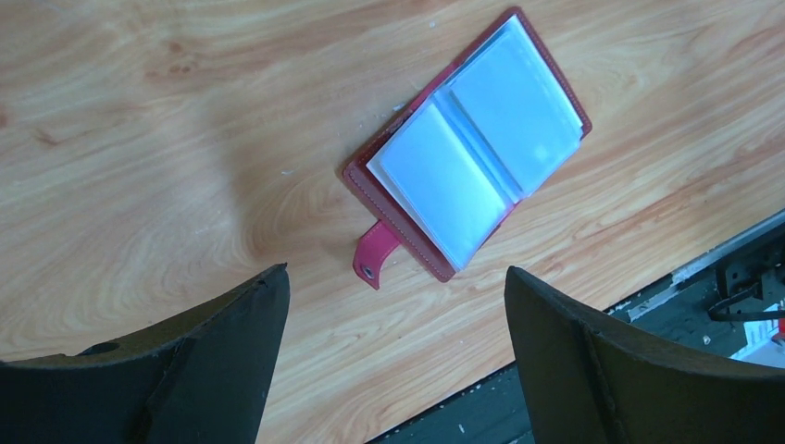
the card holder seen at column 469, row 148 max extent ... 7.4 inches
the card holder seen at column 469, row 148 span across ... 3.9 inches
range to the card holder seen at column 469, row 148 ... 10.1 inches
